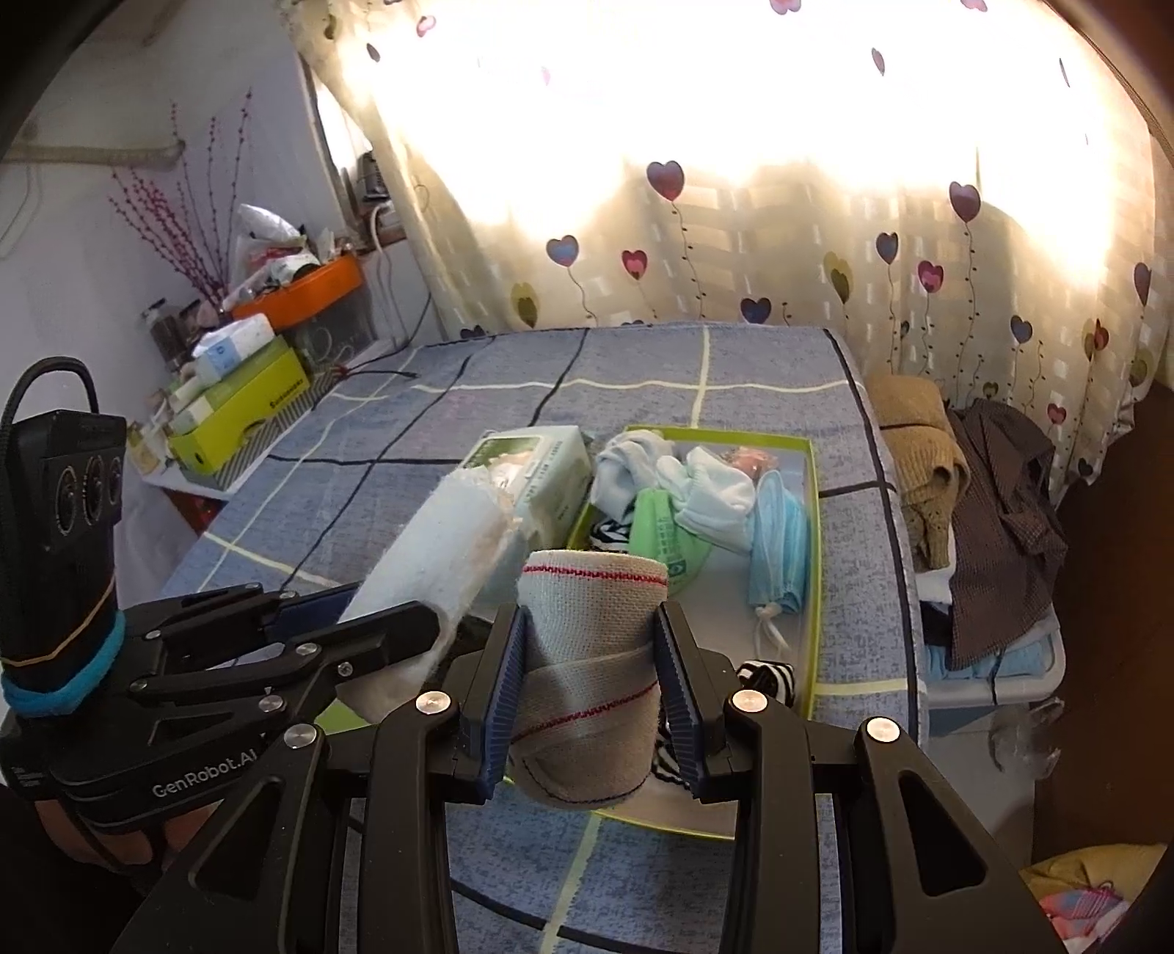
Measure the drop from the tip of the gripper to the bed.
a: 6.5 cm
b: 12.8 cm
b
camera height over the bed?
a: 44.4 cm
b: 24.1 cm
b
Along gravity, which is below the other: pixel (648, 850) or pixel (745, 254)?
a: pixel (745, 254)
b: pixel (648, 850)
b
